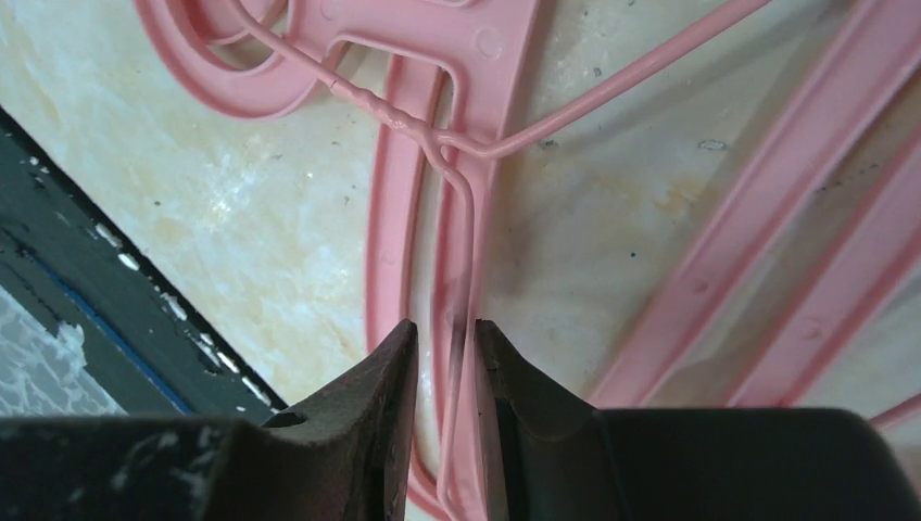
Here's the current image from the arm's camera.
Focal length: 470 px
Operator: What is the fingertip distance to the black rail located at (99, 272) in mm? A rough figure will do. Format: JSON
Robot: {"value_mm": 212}
